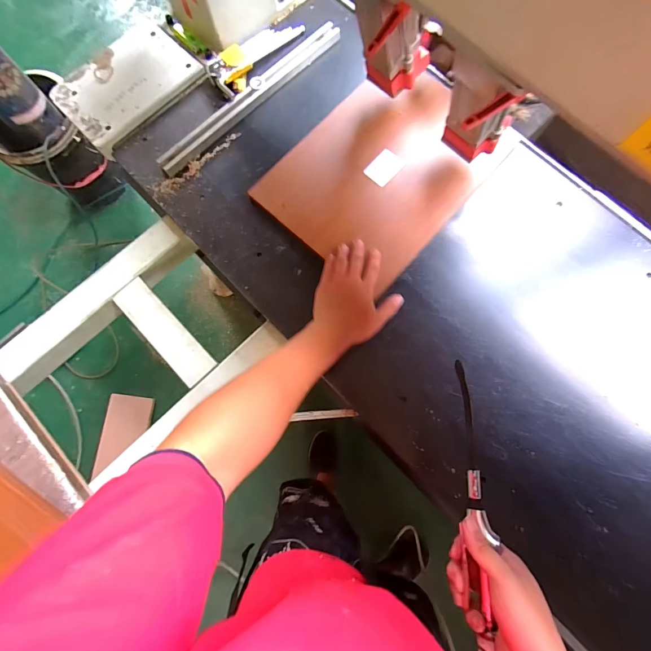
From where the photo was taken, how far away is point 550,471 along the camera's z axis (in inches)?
19.77

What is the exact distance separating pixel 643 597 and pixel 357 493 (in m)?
0.701

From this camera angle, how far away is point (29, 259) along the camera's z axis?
1.633 m

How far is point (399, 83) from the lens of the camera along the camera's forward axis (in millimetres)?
521

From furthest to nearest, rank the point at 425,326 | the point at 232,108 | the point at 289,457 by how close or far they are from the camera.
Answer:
the point at 289,457 → the point at 232,108 → the point at 425,326

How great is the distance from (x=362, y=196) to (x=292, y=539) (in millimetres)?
613

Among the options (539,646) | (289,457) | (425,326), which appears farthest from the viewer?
(289,457)

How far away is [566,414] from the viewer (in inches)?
20.30

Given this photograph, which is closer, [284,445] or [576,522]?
[576,522]

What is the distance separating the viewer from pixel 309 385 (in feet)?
1.334

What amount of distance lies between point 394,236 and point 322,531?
1.834 ft

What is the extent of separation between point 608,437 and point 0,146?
1966mm

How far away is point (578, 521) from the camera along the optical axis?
1.616 feet

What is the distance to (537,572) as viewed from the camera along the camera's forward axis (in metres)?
0.470

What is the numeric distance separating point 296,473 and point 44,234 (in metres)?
1.682

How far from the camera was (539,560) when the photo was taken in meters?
0.474

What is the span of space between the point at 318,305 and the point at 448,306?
0.224 metres

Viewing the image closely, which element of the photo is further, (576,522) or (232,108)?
(232,108)

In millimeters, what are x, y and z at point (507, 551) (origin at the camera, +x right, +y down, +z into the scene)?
(195, 243, 358)

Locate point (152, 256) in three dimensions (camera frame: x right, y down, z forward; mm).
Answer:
(-319, -126, 615)

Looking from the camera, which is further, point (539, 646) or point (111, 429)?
point (111, 429)

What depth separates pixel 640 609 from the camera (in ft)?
1.533

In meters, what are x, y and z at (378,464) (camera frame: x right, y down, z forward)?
(0.165, 0.436, 1.047)
